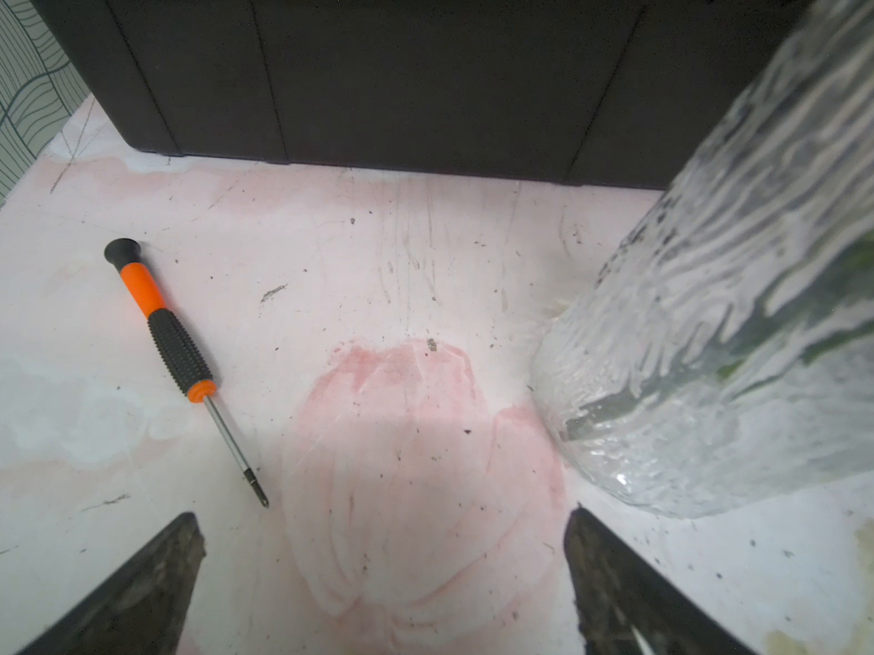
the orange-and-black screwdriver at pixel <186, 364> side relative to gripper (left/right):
Left
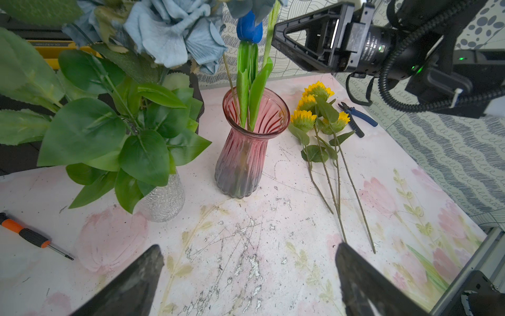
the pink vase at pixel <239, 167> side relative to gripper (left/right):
Left
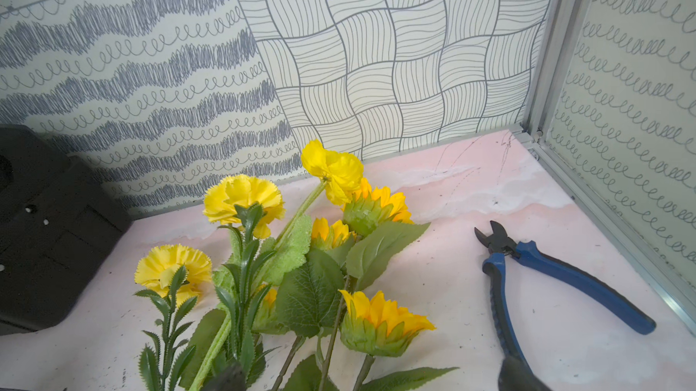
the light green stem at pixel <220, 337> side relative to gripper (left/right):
Left
